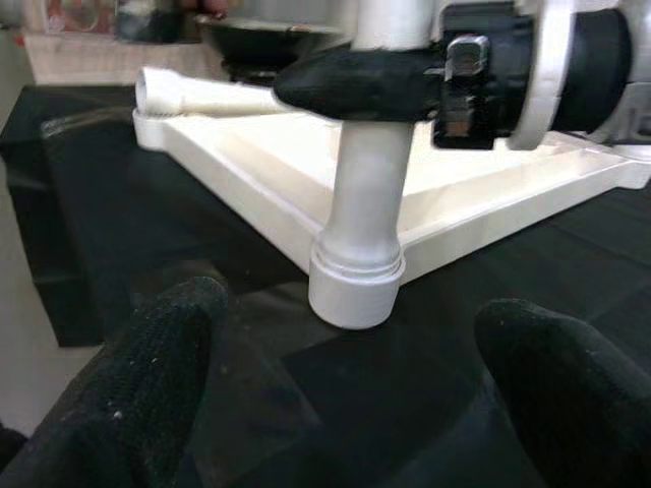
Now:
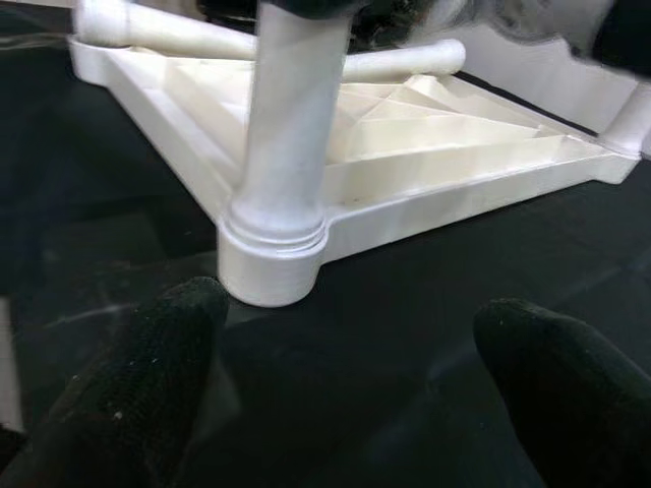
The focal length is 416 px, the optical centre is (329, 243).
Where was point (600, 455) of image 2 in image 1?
on the gripper
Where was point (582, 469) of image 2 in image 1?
on the gripper
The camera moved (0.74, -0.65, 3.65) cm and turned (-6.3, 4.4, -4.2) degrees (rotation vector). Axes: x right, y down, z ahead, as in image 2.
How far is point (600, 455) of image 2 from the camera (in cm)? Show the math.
Match in image 1: it moves with the camera, so can't triangulate
Estimated depth ≈ 6.4 cm
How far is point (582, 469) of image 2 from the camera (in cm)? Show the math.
Match in image 1: it moves with the camera, so can't triangulate
Estimated depth ≈ 6.7 cm
